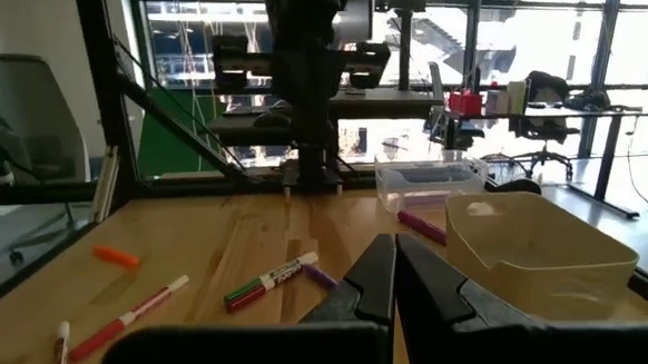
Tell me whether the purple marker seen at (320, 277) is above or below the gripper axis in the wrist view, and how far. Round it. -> down: 8 in
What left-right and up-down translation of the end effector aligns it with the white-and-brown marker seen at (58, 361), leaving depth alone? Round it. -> left: 11 in, down: 8 in
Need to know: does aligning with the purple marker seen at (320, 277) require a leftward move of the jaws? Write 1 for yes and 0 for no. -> 1
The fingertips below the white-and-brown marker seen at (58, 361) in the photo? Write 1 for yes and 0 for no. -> 0
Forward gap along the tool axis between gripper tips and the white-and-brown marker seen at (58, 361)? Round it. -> approx. 5 in
